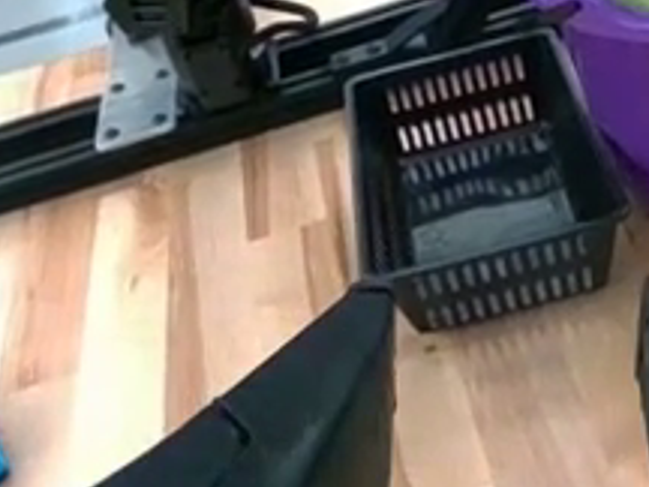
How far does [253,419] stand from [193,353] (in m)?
0.405

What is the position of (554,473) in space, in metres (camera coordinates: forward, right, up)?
(0.366, 0.087, -0.086)

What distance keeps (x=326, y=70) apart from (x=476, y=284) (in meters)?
0.225

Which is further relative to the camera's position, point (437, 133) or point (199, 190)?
point (199, 190)

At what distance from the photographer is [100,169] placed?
59.6cm

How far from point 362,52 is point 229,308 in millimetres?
186

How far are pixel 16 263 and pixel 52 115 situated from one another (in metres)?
0.121

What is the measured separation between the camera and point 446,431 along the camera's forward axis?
0.395 meters

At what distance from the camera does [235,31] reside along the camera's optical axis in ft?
1.832

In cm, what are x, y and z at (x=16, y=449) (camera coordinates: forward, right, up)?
(46.4, -13.6, -9.1)

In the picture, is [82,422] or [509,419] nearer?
[509,419]

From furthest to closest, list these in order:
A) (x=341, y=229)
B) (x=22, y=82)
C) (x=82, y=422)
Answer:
(x=22, y=82) > (x=341, y=229) > (x=82, y=422)

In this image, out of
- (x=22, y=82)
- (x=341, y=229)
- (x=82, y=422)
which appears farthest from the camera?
(x=22, y=82)

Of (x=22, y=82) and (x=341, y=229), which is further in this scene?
(x=22, y=82)

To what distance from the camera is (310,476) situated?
2.62 inches

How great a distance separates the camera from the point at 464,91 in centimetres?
50.7

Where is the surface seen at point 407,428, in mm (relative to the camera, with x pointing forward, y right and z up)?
(403, 35, -74)

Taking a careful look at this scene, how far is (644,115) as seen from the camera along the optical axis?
0.378m

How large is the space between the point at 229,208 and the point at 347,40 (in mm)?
148

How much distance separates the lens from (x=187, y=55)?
559 millimetres

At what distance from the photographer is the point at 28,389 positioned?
49.0cm

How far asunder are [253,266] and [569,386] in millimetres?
183

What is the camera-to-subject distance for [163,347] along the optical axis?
482 millimetres
